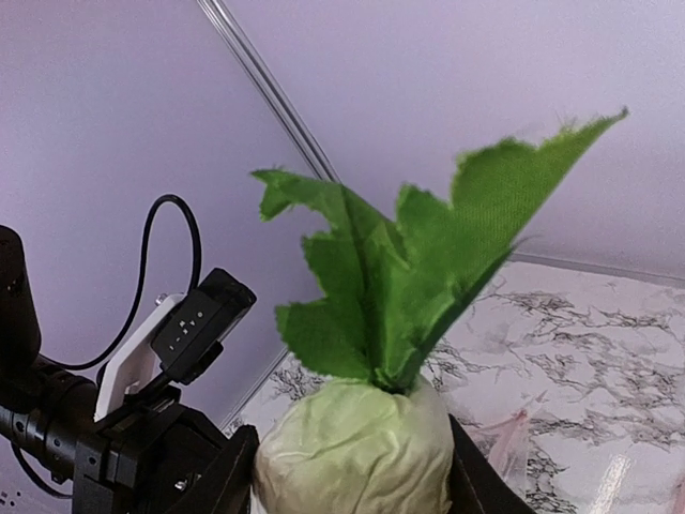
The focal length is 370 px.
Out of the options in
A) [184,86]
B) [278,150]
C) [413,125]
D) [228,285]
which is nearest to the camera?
[228,285]

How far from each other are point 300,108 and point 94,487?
69.3 centimetres

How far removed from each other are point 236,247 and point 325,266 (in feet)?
2.047

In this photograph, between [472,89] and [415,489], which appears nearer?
[415,489]

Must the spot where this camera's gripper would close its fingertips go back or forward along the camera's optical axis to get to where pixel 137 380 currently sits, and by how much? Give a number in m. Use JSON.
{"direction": "forward", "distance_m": 0.064}

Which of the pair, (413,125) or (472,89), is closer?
(472,89)

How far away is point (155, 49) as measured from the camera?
1.747 ft

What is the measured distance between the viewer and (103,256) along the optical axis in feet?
1.708

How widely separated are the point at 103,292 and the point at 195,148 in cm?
29.5

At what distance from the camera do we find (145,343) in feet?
0.502

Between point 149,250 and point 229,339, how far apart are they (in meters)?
0.225

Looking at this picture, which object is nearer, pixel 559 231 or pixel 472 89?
pixel 472 89

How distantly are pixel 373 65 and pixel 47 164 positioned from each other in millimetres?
528

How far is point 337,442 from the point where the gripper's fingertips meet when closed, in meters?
0.028

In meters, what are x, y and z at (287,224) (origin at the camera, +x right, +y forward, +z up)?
(-0.092, 0.734, 0.060)

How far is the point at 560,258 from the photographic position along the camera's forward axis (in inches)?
19.94

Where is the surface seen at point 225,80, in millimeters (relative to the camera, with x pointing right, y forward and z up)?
(-204, 625, 326)

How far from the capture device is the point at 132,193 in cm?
54.4

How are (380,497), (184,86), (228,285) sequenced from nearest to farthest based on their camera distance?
(380,497) → (228,285) → (184,86)

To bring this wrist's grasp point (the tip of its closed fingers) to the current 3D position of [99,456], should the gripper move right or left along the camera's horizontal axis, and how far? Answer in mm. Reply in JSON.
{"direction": "left", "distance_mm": 94}

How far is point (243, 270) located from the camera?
0.683 meters

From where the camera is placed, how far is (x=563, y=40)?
29.2 centimetres

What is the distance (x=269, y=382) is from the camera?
0.654 m

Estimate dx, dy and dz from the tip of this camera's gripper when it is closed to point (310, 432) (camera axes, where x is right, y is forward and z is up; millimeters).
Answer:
(-6, -21, 14)

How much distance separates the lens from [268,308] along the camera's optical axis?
72.0 cm

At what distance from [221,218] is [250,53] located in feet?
1.069

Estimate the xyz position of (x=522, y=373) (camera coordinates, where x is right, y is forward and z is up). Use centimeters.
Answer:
(24.2, 41.4, -15.2)
